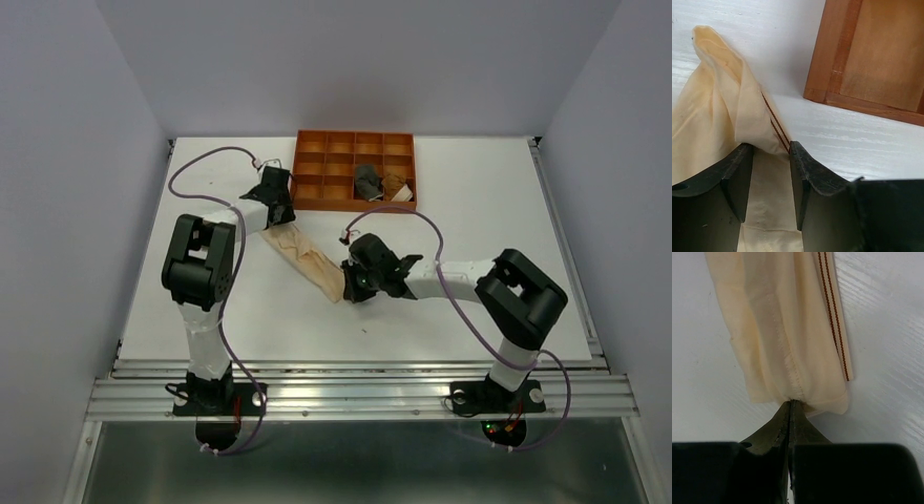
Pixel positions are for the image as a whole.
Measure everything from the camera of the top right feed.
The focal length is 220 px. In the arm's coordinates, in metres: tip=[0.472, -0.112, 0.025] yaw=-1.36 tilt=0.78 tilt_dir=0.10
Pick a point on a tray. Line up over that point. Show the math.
Tray: pixel (822, 67)
Where the gripper would land: (770, 144)
Error right in the image ≈ 0.028 m
Error up in the image ≈ 0.049 m
Image right, in the arm's axes = (cos(yaw), sin(yaw)) = (cos(-1.36), sin(-1.36)) = (0.209, -0.978)
Image up, in the arm's axes = (-sin(yaw), cos(yaw)) = (0.978, 0.209)
Move = error right × image right + error up × image up = 0.028 × (0.209, -0.978) + 0.049 × (0.978, 0.209) = (0.054, -0.017) m
New position = tip + move = (0.472, -0.112) + (0.054, -0.017) = (0.526, -0.129) m
Length of the move = √(0.054² + (-0.017)²) = 0.057 m
Lined up before the move (within 0.02 m)? 0.057 ≥ 0.02, so no
